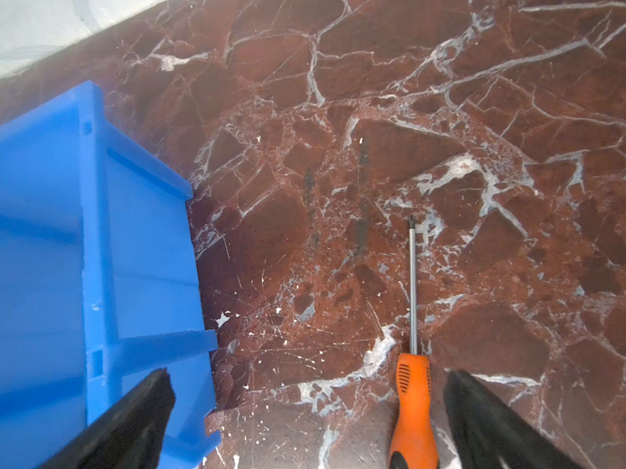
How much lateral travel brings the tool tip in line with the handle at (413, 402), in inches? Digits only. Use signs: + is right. 2.8
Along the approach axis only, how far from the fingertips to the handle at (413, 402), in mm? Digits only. 50
